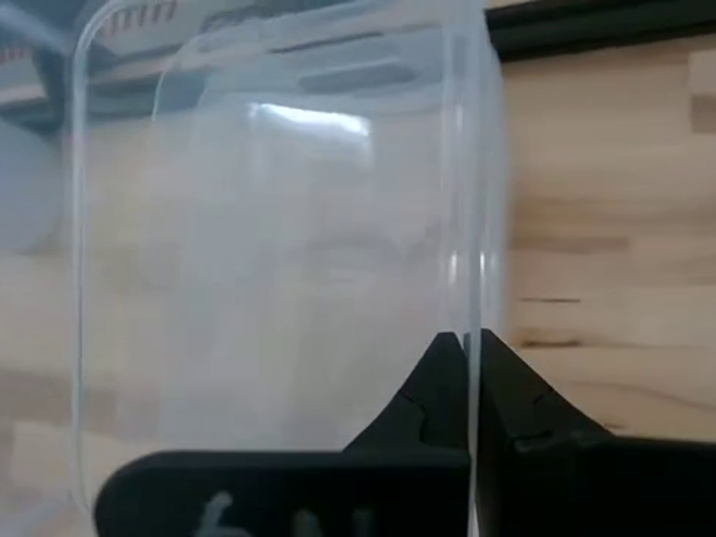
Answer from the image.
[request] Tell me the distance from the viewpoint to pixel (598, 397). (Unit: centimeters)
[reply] 21.0 centimeters.
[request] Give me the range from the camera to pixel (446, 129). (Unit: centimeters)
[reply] 25.2 centimeters.
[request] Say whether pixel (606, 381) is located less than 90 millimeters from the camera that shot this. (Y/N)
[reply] N.
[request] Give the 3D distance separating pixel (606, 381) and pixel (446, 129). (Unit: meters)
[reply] 0.147 meters.
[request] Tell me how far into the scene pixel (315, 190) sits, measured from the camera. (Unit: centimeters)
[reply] 28.4 centimeters.
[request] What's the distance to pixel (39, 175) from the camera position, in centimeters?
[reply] 39.1 centimeters.
